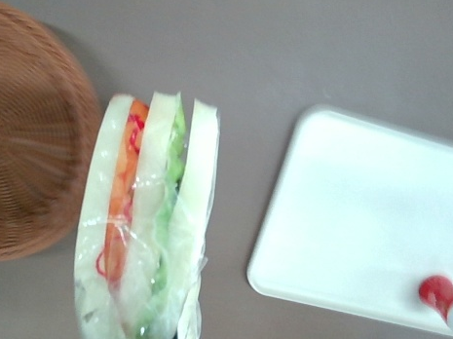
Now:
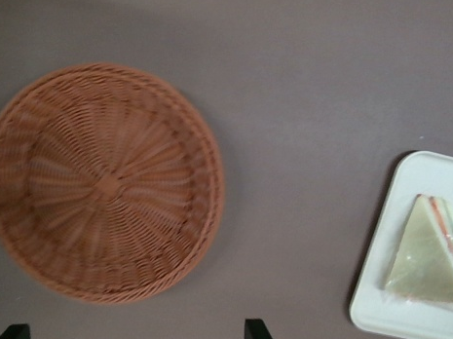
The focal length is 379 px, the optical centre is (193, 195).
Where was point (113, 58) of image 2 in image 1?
out of view
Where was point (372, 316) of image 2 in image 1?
[269, 280]
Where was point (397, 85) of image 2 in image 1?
[302, 37]
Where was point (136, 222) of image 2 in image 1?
[18, 176]
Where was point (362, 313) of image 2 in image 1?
[260, 277]
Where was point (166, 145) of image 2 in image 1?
[46, 92]
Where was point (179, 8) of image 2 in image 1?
out of view
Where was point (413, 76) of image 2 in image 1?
[318, 28]
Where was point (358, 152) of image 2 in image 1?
[259, 109]
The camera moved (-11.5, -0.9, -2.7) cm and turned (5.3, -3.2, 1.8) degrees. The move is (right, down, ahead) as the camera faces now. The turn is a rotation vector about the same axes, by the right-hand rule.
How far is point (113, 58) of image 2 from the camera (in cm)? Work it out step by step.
Match in image 1: out of view, so can't triangulate
Estimated depth ≈ 47.7 cm
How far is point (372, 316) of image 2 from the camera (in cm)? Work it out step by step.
Match in image 1: (269, 280)
Lens distortion: small
Corrected for the turn = (269, 280) rotated by (-5.3, 3.2, -1.8) degrees = (297, 316)
Shift in x = 297 - 372 = -75 px
Pixels from centre = 297 - 193 = 104 px
Depth = (focal length * move right - pixels from centre * move ahead) / shift = (379 * (-11.5) - 104 * (-2.7)) / (-75) = (-4358.5 - (-280.8)) / (-75) = -4077.7 / (-75) = 54.4 cm
